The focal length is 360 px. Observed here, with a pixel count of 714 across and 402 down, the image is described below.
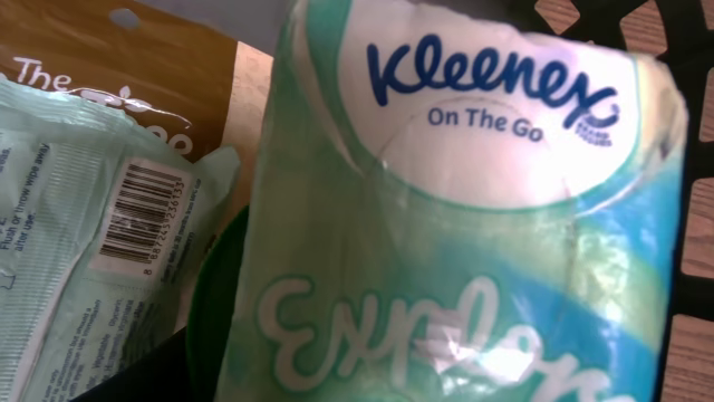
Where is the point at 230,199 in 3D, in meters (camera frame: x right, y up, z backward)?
(-0.037, 0.001, -0.104)

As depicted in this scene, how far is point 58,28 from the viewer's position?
10.0 centimetres

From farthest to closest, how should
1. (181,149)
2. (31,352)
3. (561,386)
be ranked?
1. (181,149)
2. (31,352)
3. (561,386)

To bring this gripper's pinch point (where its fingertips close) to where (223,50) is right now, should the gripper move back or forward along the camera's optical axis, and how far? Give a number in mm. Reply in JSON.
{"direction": "forward", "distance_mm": 34}

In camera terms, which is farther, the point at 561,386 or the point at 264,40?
the point at 264,40

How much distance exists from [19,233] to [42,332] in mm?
22

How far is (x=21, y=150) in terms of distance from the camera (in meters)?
0.080

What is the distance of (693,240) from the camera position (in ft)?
0.655

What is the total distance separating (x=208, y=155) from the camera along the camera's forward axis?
10.8 centimetres

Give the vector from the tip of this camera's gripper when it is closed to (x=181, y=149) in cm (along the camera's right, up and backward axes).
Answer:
(-5.1, 4.9, -1.1)

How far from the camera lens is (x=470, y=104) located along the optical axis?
0.054 m

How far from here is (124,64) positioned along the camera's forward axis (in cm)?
10.6

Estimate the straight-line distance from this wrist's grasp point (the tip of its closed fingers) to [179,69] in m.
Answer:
0.097

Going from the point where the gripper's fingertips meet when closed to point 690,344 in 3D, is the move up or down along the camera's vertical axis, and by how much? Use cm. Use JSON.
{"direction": "down", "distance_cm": 4.4}

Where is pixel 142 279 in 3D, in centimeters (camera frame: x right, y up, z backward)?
(-5.3, -1.9, -8.9)

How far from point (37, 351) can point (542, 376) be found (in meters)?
0.101

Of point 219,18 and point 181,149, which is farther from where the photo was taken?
point 219,18

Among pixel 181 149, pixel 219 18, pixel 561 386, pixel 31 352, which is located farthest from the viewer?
pixel 219 18

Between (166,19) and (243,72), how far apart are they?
0.097 feet

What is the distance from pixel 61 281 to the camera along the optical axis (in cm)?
8.2

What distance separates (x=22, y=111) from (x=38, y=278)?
1.54 inches

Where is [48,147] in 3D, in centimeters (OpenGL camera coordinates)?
(-7.1, 1.2, -8.3)

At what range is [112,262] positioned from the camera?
87mm

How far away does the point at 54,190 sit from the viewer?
0.082 metres

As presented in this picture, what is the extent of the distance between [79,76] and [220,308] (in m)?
0.077

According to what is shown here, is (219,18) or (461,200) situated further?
(219,18)

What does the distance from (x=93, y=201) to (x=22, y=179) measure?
1.3 centimetres
